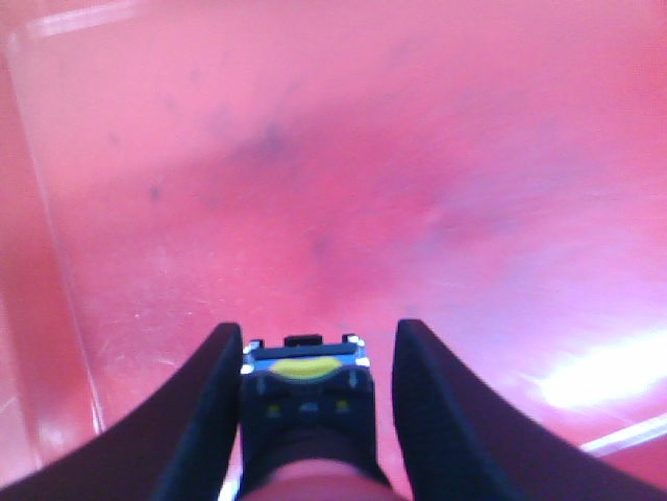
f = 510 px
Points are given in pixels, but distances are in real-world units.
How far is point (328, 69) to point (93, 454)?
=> ~18.9 cm.
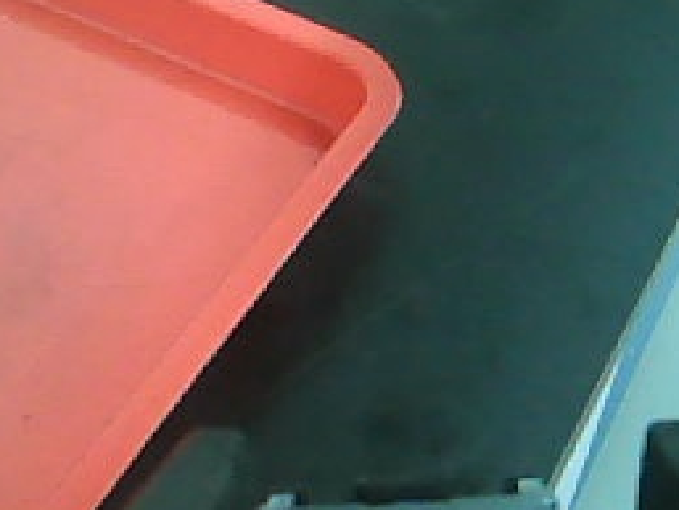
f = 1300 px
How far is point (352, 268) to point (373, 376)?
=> ~5.0 cm.
